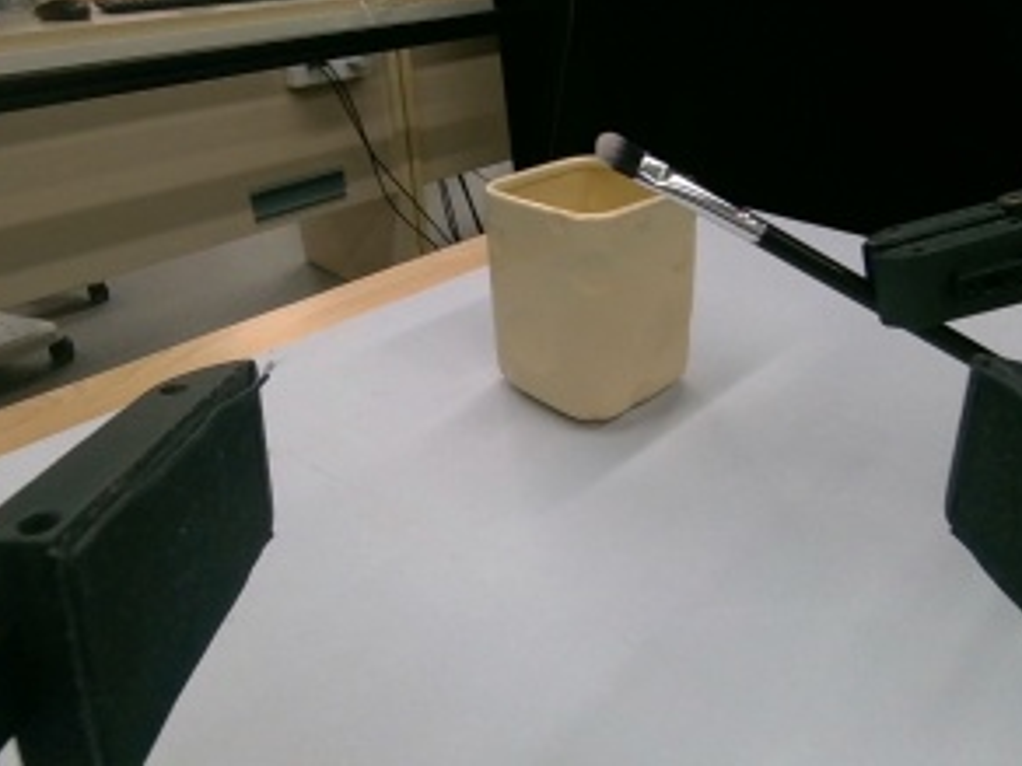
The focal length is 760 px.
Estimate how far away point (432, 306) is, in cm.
50.6
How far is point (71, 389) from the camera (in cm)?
46.4
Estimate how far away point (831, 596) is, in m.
0.272
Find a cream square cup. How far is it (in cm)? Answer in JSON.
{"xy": [589, 232], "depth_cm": 32.0}
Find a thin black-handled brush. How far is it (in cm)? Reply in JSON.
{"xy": [624, 159], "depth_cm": 21.6}
